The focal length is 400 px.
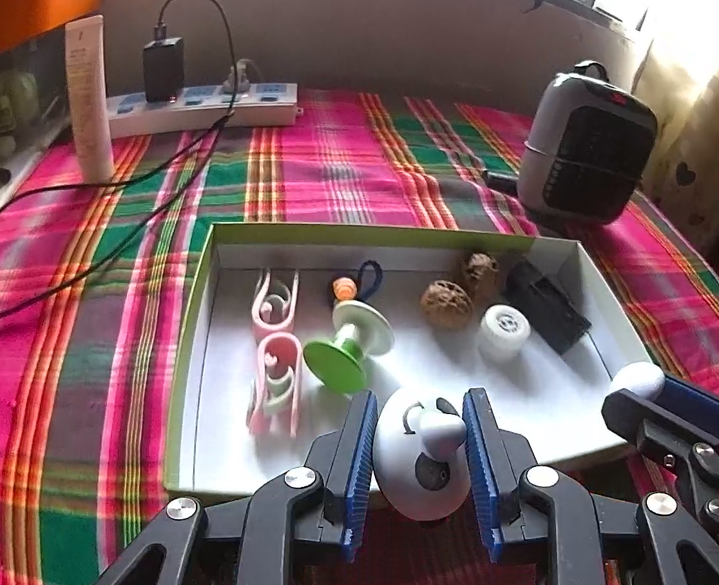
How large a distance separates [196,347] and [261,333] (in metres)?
0.033

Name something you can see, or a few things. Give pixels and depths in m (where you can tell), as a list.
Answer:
- white power strip (200, 106): 0.356 m
- shallow white box (197, 313): 0.182 m
- white egg-shaped toy (419, 468): 0.100 m
- pale tube (89, 99)
- black charger (547, 306): 0.218 m
- small grey heater (585, 145): 0.268 m

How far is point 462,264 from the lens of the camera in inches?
9.19

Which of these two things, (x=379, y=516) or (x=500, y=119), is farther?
(x=500, y=119)

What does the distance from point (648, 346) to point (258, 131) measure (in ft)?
1.307

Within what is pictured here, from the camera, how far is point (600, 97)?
9.56 inches

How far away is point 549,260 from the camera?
257 mm

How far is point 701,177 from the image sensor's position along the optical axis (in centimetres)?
55.7

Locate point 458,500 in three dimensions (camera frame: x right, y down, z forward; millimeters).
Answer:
(27, 61, 102)

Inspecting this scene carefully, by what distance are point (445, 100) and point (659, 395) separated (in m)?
0.507

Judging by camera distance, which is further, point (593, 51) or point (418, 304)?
point (593, 51)

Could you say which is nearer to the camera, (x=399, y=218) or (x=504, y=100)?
(x=399, y=218)

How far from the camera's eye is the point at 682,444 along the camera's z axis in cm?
9.6

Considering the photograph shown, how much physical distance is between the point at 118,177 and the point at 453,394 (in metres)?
0.326

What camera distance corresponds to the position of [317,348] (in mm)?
173

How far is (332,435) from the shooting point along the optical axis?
3.85 inches

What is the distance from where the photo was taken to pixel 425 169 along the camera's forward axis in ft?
1.167

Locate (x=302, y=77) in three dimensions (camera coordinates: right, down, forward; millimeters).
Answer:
(-93, -313, 521)
